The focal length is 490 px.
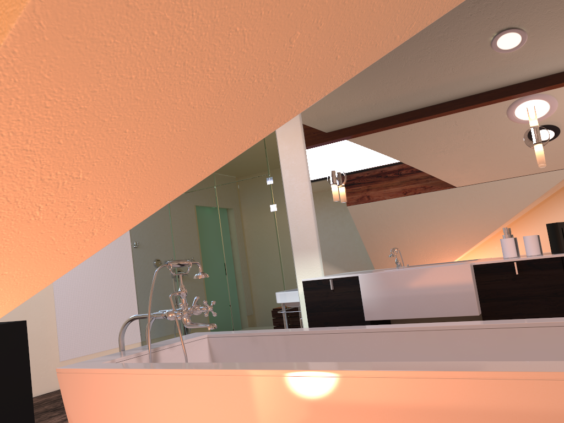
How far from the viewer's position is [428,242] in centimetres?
306

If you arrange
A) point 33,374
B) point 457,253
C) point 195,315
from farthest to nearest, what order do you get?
point 195,315
point 33,374
point 457,253

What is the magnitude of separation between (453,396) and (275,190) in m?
3.85

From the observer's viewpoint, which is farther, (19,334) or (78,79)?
(19,334)

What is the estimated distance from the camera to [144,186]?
2.69ft

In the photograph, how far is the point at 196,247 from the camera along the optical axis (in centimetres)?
535

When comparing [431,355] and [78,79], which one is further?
[431,355]

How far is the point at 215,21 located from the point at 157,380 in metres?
1.26

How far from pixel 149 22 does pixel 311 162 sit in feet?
9.72

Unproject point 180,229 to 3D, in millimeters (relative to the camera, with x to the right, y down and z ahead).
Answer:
(-1139, -12, 5473)

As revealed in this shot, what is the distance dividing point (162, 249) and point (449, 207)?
3.56 m

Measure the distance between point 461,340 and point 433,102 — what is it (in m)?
1.80

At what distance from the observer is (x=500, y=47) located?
9.53 ft

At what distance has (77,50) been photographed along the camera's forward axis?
53 cm

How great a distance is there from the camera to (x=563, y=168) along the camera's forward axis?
8.87 feet

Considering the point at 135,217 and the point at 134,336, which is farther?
the point at 134,336

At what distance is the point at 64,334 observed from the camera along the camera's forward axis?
4.94 m

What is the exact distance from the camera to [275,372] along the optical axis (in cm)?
136

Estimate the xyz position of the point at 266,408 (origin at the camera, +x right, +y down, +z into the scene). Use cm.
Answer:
(-4, 50, 138)

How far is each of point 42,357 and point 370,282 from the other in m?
3.53

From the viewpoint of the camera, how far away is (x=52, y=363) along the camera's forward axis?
4790 millimetres

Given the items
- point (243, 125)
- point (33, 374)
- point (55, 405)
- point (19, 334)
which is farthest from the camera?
point (33, 374)

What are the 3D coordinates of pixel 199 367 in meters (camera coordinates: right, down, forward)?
(-0.26, 0.43, 1.53)
